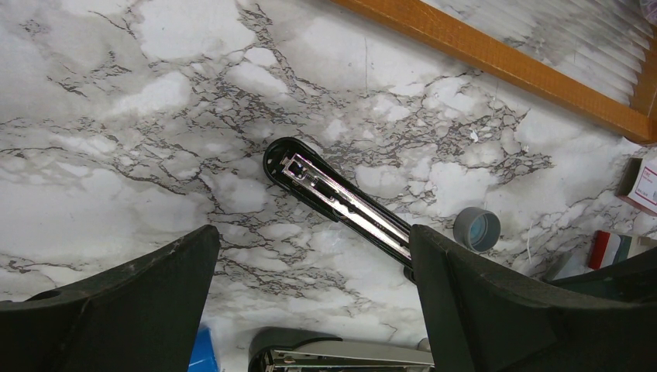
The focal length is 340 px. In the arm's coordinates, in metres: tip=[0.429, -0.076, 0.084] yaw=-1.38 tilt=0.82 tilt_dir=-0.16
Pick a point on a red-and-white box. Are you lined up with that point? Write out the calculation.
Red-and-white box: at (643, 182)
Spot straight below the gripper: (282, 207)
Error right in the image ~ 0.342 m
Error up in the image ~ 0.006 m
Image right, in the arm's axes = (cos(yaw), sin(yaw)) = (cos(-1.38), sin(-1.38)) = (0.190, -0.982)
Image up, in the arm's axes = (-sin(yaw), cos(yaw)) = (0.982, 0.190)
Move = error right * image right + error up * image up = 0.342 * (0.190, -0.982) + 0.006 * (0.982, 0.190) = (0.071, -0.335) m
Goal = tip + move = (0.429, -0.076) + (0.071, -0.335) = (0.500, -0.411) m
Length of the move = sqrt(0.071**2 + (-0.335)**2) = 0.342 m
Lined up (within 0.02 m)? 0.342 >= 0.02, so no
